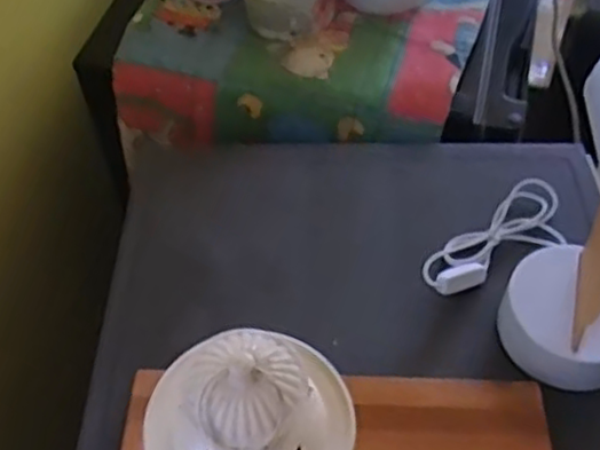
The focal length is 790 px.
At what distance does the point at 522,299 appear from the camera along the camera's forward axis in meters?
0.56

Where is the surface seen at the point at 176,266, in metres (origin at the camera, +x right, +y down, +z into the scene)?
(-0.097, 0.032, 0.621)

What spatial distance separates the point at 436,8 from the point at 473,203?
9.09 inches

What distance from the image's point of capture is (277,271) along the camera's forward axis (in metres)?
0.62

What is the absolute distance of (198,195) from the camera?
27.31 inches

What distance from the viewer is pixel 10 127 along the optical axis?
878 mm

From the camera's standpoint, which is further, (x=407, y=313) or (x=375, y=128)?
(x=375, y=128)

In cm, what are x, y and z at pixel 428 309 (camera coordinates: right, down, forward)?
(9.7, 6.3, 60.1)

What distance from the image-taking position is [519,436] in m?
0.51

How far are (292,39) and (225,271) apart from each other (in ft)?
0.88

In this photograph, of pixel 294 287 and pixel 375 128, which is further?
pixel 375 128

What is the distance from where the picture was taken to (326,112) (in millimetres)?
734

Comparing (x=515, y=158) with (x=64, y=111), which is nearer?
(x=515, y=158)

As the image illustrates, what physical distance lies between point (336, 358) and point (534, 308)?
144 mm

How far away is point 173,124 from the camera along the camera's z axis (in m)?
0.78

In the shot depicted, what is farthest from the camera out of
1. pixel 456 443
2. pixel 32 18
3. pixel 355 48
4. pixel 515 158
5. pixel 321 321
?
pixel 32 18

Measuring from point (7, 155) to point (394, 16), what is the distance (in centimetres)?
45.2

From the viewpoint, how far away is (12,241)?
0.89 meters

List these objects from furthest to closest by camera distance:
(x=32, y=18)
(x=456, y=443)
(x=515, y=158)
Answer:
(x=32, y=18)
(x=515, y=158)
(x=456, y=443)

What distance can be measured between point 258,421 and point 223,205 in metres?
0.34

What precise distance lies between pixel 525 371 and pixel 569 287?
0.07 meters

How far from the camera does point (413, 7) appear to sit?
786 millimetres

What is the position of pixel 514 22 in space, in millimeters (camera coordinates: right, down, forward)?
(217, -205, 802)
